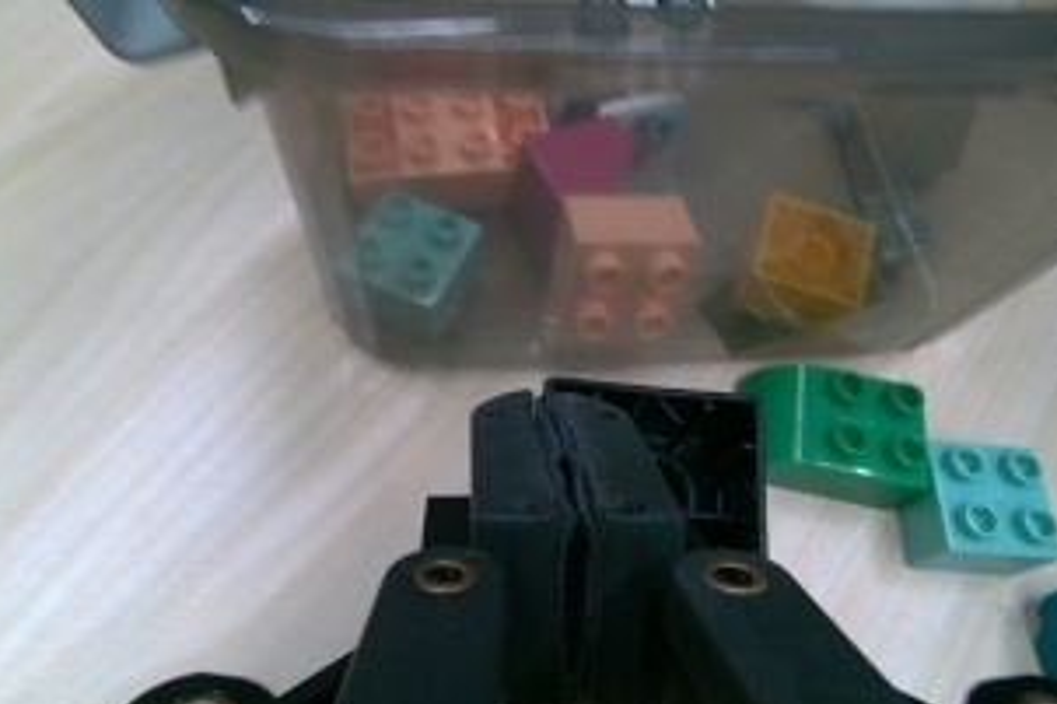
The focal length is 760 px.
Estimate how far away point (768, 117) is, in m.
0.130
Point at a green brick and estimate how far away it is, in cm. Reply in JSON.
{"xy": [841, 418], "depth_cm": 21.0}
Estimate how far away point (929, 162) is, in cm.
14.6
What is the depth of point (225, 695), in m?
0.062
